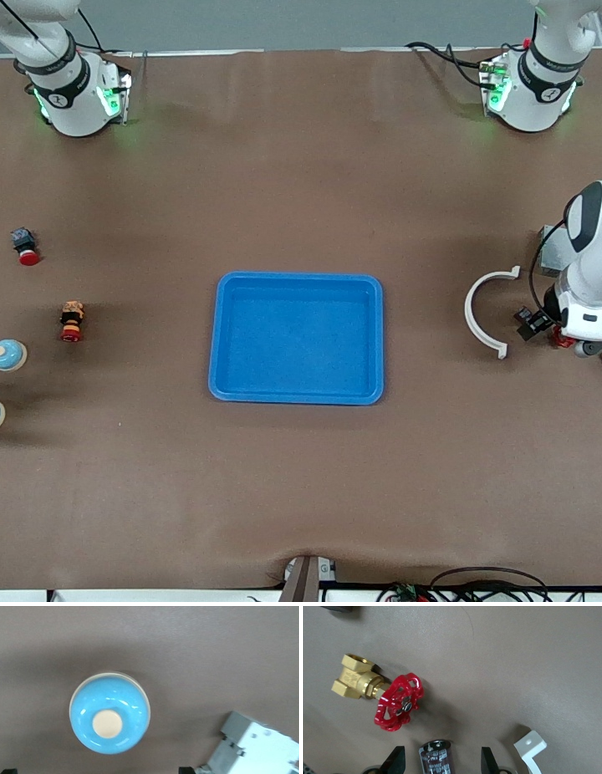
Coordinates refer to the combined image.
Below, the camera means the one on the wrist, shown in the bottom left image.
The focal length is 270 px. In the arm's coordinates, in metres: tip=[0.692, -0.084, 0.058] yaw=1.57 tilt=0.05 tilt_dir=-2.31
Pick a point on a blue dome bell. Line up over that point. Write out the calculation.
Blue dome bell: pixel (110, 722)
Where the gripper would land: (102, 753)
Error right in the picture ≈ 0.006 m
Error up in the picture ≈ 0.025 m
Picture right, in the arm's axes = (cos(yaw), sin(yaw)) = (cos(1.57), sin(1.57)) = (0.001, 1.000)
Picture up, in the arm's axes = (-sin(yaw), cos(yaw)) = (-1.000, 0.001)
Move = error right × picture right + error up × picture up = 0.006 × (0.001, 1.000) + 0.025 × (-1.000, 0.001) = (-0.025, 0.006) m
Target = tip + move = (0.692, -0.084) + (-0.025, 0.006) = (0.667, -0.078) m
Distance to move = √((-0.025)² + 0.006²) = 0.026 m
Lined up to begin with (within 0.02 m)? 0.026 ≥ 0.02, so no
